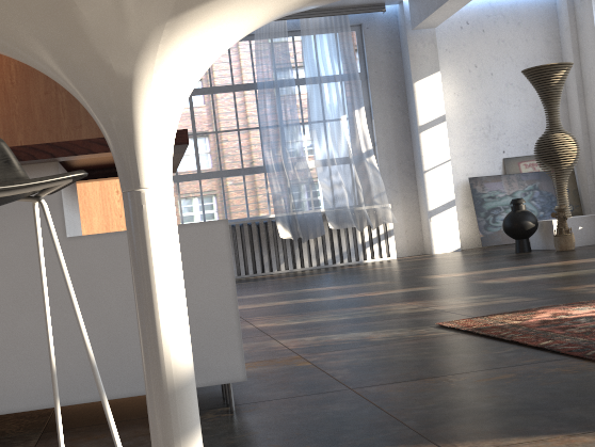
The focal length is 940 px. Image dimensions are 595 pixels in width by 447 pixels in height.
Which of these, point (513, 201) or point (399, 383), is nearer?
point (399, 383)

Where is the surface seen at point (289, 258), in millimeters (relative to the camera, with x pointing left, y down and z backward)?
(126, 539, -14411)

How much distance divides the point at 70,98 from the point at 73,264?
228 centimetres

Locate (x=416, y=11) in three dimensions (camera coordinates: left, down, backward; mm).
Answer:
(-1777, -3186, -14332)

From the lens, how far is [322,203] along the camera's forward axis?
1485 centimetres

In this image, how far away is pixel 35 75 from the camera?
5.14 meters

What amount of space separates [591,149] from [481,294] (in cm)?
936

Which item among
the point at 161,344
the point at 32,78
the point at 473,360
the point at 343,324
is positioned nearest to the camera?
the point at 161,344

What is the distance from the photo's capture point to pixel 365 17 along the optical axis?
594 inches

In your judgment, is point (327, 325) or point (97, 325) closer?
point (97, 325)

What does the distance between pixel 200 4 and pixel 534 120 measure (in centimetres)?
1524

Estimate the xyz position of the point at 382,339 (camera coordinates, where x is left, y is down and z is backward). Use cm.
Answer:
(-42, 58, -475)

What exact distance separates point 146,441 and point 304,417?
1.64 ft

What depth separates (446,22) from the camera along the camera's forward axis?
50.2 feet

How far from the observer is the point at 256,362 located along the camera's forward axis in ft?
14.6

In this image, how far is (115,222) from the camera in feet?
17.0

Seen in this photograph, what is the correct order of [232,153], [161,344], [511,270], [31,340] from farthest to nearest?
[232,153], [511,270], [31,340], [161,344]

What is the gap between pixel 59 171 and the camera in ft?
10.1

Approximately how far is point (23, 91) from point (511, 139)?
11.4 metres

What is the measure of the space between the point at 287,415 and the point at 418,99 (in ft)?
39.9

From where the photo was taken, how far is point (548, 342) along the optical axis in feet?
12.9

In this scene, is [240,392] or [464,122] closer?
[240,392]

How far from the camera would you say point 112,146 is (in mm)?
932
